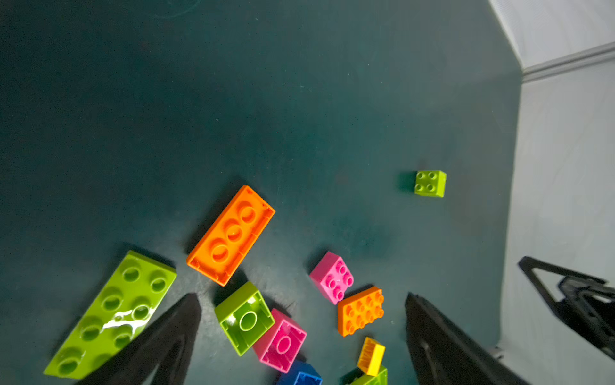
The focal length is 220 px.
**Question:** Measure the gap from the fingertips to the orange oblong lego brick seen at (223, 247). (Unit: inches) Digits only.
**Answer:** 3.1

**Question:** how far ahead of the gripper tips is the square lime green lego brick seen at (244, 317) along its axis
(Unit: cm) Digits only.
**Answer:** 4.0

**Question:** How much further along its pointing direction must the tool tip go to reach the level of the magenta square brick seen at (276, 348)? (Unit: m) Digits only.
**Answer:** 0.034

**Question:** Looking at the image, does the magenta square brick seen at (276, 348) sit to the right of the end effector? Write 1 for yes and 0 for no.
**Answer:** 0

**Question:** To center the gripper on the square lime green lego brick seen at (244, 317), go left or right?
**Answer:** left

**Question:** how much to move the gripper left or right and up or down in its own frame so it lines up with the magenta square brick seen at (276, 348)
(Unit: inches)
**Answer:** left by 0.9 and down by 3.7

